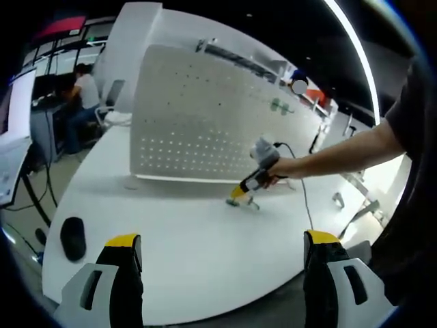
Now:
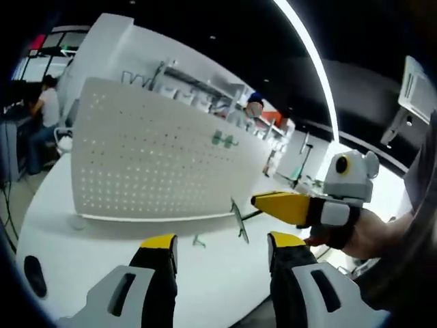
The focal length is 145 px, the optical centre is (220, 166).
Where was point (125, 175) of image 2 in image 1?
[188, 134]
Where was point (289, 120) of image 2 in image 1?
[332, 100]
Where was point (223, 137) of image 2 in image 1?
[281, 104]
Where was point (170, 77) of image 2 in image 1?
[211, 54]
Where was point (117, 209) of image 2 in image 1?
[176, 169]
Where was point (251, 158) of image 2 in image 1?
[303, 129]
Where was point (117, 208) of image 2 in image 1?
[176, 168]
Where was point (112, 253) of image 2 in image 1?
[167, 210]
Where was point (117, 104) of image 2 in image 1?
[181, 68]
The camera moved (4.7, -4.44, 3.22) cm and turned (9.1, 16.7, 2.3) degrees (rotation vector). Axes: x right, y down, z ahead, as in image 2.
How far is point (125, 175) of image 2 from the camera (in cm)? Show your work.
In image 1: (188, 134)
Lens distortion: too large to triangulate
Depth by eye: about 31.2 cm
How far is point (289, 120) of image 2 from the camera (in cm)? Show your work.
In image 1: (332, 100)
Lens distortion: too large to triangulate
Depth by eye: about 466.2 cm
